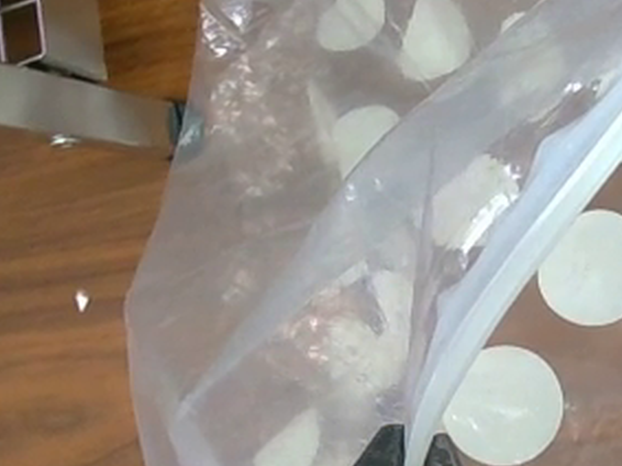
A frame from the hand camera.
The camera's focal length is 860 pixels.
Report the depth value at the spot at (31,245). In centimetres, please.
Roughly 37.8 centimetres from the viewpoint.
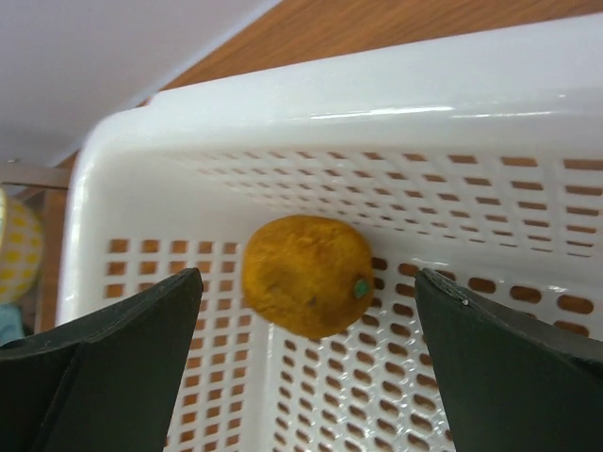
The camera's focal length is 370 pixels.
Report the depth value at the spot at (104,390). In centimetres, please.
Roughly 8.1 centimetres from the viewpoint.
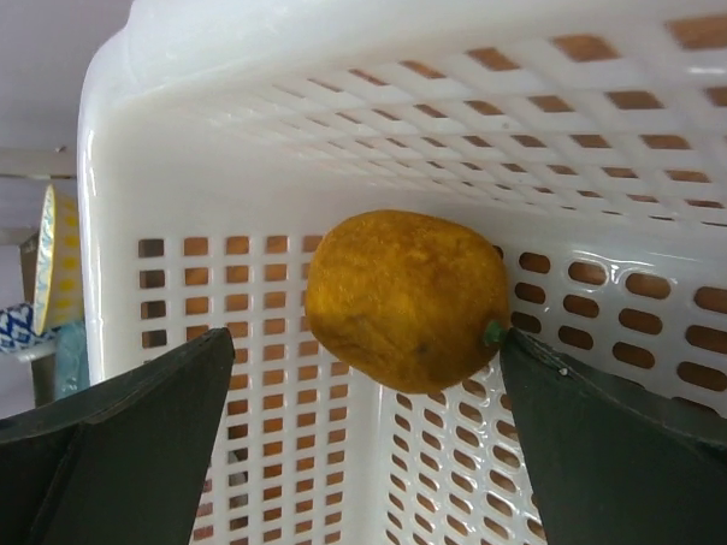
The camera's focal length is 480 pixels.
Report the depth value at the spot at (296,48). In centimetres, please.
Roughly 8.5 centimetres from the viewpoint.
